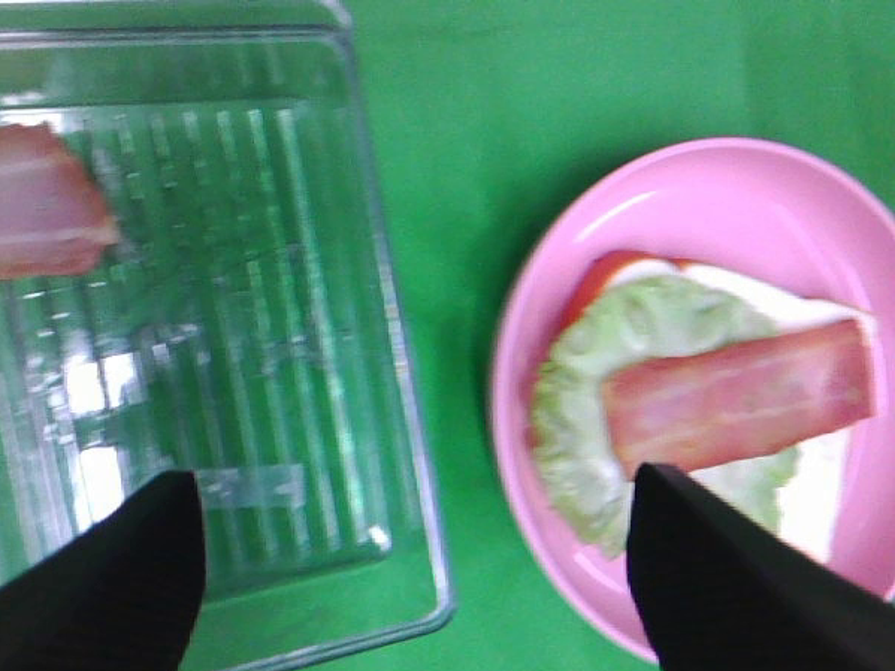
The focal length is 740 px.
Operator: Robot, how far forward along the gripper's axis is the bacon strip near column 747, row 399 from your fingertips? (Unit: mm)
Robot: 148 millimetres
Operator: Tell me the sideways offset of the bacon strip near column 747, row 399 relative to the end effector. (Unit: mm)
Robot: right by 128 millimetres
